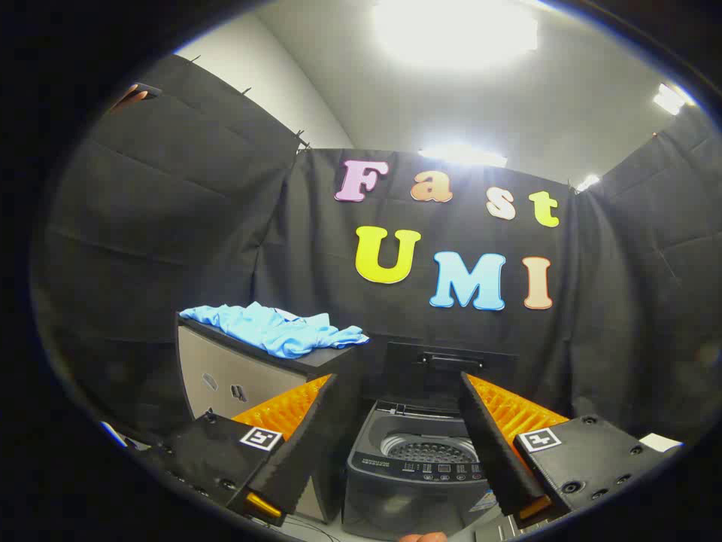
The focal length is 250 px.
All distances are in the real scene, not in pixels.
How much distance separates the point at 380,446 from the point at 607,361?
1048mm

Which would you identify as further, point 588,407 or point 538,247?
point 538,247

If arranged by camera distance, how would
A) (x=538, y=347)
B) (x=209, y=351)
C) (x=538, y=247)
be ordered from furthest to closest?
1. (x=538, y=247)
2. (x=538, y=347)
3. (x=209, y=351)

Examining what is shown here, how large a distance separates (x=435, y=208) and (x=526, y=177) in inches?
28.66

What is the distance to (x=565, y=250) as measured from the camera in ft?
3.33

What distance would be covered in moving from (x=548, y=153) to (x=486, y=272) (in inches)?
101.04

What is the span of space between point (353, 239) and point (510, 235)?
0.83 metres

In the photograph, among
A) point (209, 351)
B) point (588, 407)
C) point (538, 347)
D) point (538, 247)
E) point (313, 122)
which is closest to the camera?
point (209, 351)

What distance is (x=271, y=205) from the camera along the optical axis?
121.3 centimetres

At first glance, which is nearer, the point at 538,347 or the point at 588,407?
the point at 588,407

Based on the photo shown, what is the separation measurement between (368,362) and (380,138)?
2.88 metres

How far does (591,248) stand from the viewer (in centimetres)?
89.5

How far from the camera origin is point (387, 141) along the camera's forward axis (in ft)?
8.87

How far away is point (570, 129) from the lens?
1477 mm

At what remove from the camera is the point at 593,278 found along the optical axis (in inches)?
32.77

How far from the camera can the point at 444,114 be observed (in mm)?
2042

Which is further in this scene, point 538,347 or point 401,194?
point 401,194

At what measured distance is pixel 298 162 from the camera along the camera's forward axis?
4.415ft

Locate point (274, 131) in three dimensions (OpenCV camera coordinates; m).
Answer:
(-0.557, -0.938, 1.175)

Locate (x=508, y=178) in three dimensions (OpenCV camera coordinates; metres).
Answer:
(0.884, -0.685, 1.241)

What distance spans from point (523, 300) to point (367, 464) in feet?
3.54

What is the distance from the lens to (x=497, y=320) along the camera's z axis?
100.9 cm

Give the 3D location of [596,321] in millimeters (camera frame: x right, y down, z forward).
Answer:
(1081, 266, 727)
